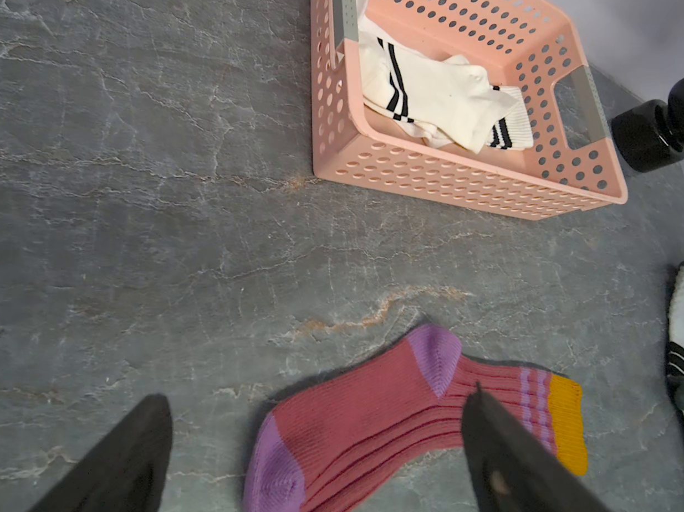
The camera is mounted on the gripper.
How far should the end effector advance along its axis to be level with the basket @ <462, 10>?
Measured along the approach axis, the fingertips are short of the basket @ <462, 10> by 38.2 centimetres.
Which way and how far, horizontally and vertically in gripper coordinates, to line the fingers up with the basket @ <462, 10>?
In the gripper frame, pointing the fingers straight at the basket @ <462, 10> calls for a shift of 16.3 centimetres to the right and 8.2 centimetres up.
